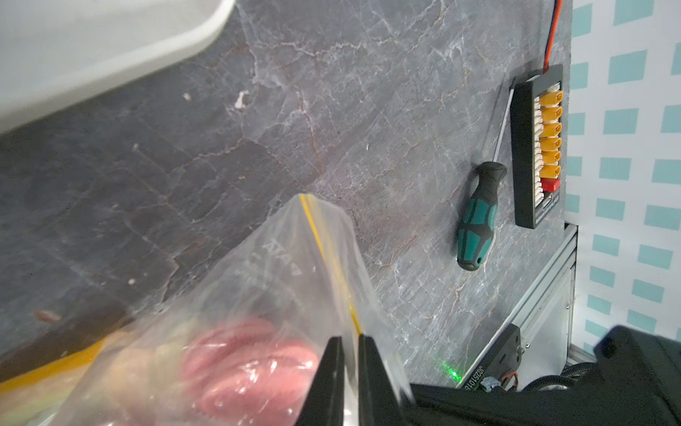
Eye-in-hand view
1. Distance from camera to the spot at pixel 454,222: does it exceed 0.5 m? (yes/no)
no
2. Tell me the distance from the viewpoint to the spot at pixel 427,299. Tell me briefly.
The depth is 0.210 m.
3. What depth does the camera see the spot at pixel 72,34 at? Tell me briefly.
Estimated at 0.079 m.
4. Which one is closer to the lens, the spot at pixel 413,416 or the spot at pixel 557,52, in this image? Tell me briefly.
The spot at pixel 413,416 is in front.
